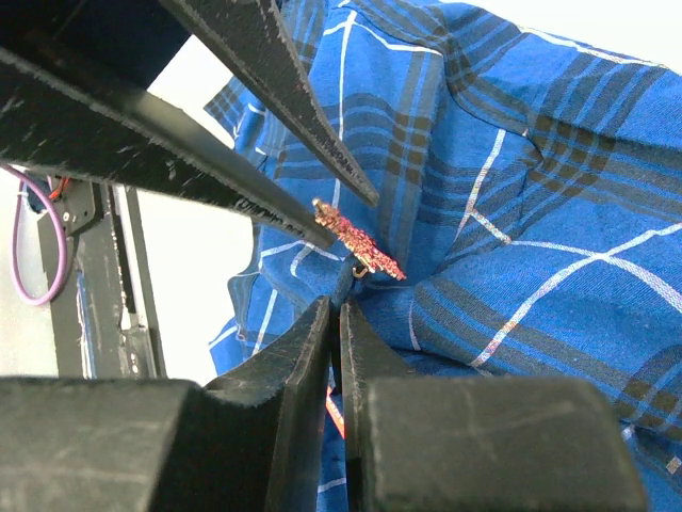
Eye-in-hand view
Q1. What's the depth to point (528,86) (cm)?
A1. The camera is 19.2 cm from point (528,86).

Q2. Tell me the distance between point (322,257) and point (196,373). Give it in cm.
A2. They're about 24.7 cm apart.

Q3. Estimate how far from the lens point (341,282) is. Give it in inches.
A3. 5.5 in.

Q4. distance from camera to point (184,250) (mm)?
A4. Close to 372 mm.

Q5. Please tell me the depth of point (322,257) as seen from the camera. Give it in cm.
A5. It's 15.6 cm away.

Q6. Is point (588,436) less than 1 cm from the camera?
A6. no

